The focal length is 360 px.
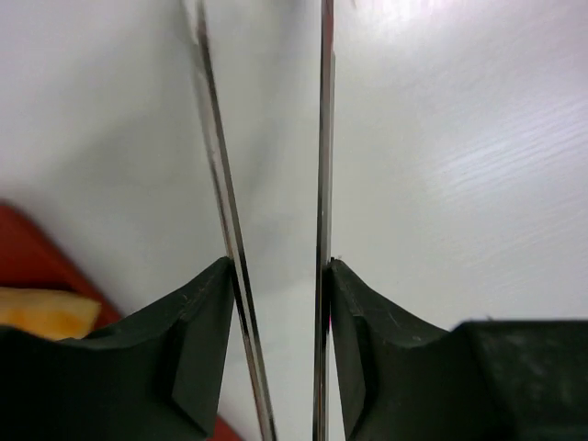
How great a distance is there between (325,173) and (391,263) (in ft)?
0.226

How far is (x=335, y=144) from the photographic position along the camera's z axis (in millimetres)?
178

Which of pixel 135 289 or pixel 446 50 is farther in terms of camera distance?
pixel 135 289

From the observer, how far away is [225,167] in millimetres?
184

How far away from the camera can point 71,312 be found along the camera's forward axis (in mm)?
201

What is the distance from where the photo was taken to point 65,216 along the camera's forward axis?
0.653 ft

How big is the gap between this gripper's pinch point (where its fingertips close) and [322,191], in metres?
0.057

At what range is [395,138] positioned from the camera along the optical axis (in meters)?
0.176

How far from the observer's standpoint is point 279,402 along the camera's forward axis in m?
0.273

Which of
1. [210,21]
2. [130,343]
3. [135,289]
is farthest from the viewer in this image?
[135,289]

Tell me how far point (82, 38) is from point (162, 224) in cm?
9.5

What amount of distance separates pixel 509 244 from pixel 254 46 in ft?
0.567

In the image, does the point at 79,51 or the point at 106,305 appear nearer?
the point at 79,51

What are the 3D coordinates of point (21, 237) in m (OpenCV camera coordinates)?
(-0.154, 0.009, 0.199)

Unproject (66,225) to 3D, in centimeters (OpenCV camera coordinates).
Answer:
(-13.1, 0.3, 20.2)

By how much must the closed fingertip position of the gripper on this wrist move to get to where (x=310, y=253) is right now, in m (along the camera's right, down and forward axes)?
(0.015, 0.000, 0.059)

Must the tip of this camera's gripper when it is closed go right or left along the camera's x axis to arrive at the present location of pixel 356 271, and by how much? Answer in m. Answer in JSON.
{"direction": "right", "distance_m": 0.042}

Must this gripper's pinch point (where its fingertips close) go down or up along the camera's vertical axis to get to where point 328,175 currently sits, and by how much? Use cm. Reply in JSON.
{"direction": "up", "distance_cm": 4.2}

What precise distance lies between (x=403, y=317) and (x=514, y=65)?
139mm

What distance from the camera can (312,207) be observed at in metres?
0.194

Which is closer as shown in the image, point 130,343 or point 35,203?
point 130,343

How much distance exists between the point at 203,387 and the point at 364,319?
0.052m

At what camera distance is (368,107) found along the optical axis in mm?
169

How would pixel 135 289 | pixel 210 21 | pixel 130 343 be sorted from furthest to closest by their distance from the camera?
pixel 135 289, pixel 210 21, pixel 130 343

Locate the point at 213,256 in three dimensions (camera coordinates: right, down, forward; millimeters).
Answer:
(-49, 21, 210)

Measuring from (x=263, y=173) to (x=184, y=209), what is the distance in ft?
0.160

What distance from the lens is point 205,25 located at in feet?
0.504
